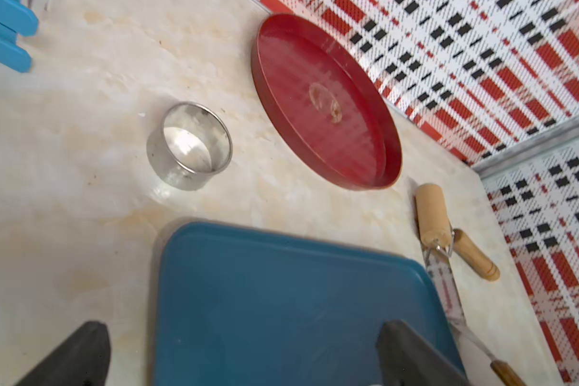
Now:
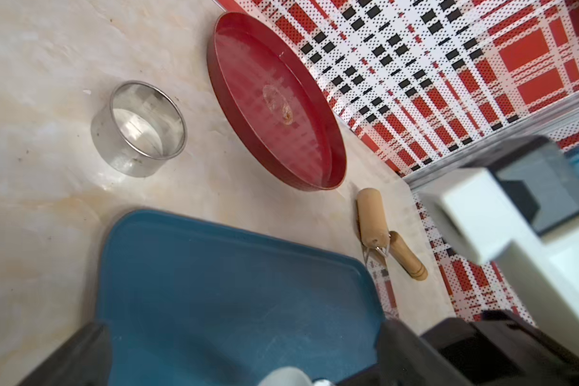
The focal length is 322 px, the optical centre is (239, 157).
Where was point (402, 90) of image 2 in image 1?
[467, 72]
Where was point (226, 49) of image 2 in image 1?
[270, 50]
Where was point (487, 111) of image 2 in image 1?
[575, 87]
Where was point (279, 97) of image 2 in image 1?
[326, 94]
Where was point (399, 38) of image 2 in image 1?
[461, 17]
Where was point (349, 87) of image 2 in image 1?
[404, 74]
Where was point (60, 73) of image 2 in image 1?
[117, 100]
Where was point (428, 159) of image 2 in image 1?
[501, 144]
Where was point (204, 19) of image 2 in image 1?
[247, 24]
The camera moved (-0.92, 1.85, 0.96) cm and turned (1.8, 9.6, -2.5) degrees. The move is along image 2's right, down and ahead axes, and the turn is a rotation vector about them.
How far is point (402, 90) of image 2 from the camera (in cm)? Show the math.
Match in image 1: (467, 72)
Lens distortion: small
With the camera's turn undone = (467, 72) rotated by (-1.8, -9.6, 2.5) degrees = (396, 98)
Parallax in y = 98 - 90 = 8 px, too small to triangulate
Estimated depth ≈ 73.1 cm
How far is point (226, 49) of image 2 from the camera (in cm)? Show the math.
Match in image 1: (270, 50)
Lens distortion: small, but non-square pixels can throw off triangulation
Estimated depth ≈ 47.8 cm
